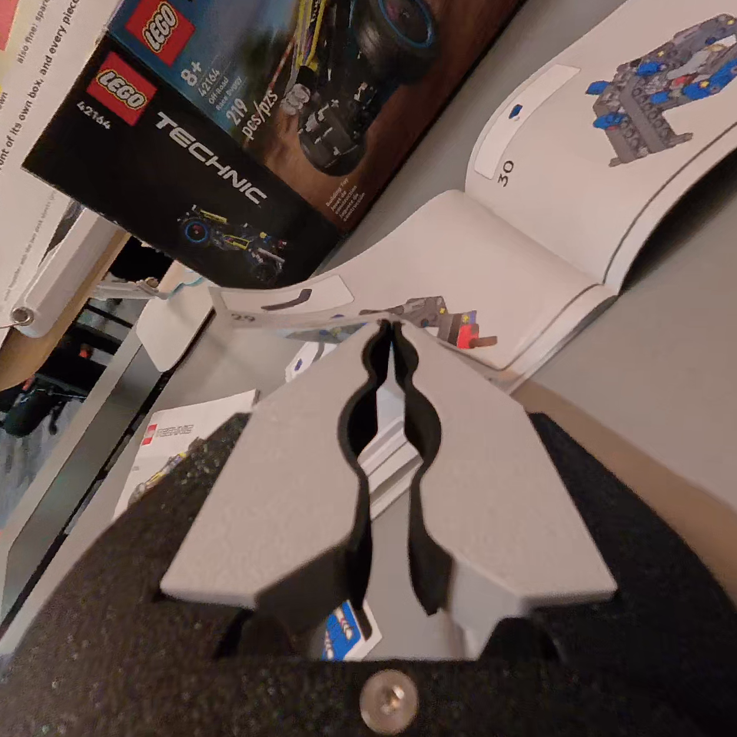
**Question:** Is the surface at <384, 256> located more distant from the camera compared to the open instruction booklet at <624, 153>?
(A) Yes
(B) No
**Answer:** A

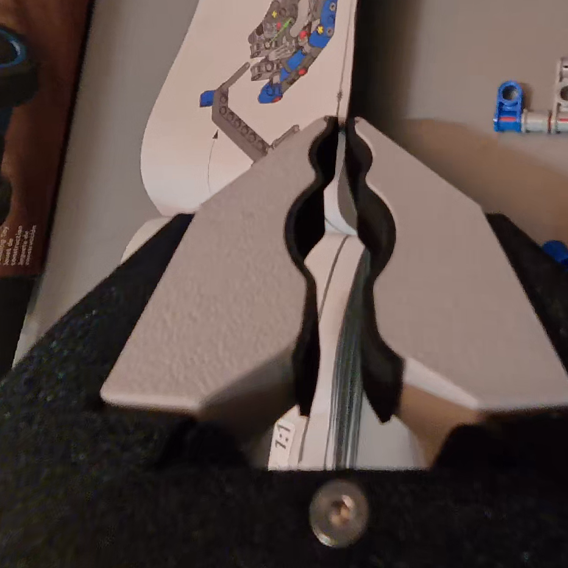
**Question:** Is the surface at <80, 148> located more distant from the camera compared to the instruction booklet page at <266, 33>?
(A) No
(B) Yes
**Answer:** B

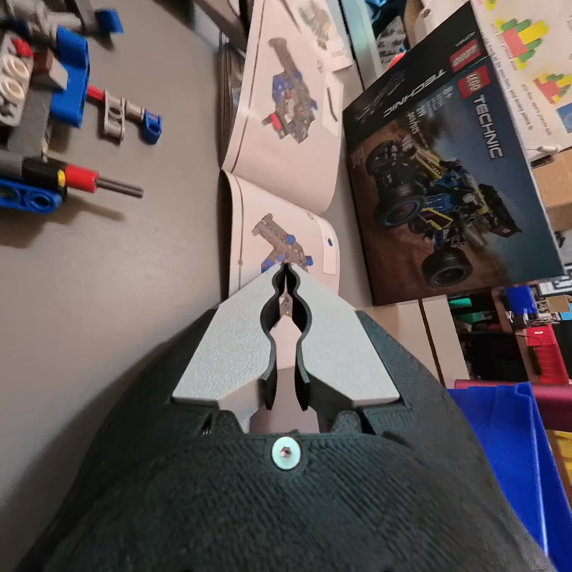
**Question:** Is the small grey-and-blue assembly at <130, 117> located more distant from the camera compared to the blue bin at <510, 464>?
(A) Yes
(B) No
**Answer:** B

